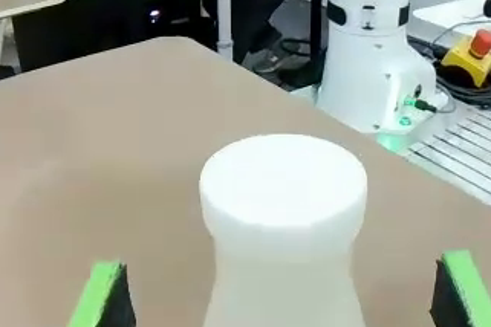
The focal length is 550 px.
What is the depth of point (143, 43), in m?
0.763
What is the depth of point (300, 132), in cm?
53.9
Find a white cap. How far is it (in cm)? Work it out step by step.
Location: (283, 197)
Endpoints: (201, 197), (366, 197)
Size in the image = 366 − 201 = 165 px
Actual size ≈ 4.8 cm
Depth = focal length × actual size ÷ size in the image = 550 × 4.8 ÷ 165 = 16.0 cm
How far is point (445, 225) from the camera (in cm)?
40.8
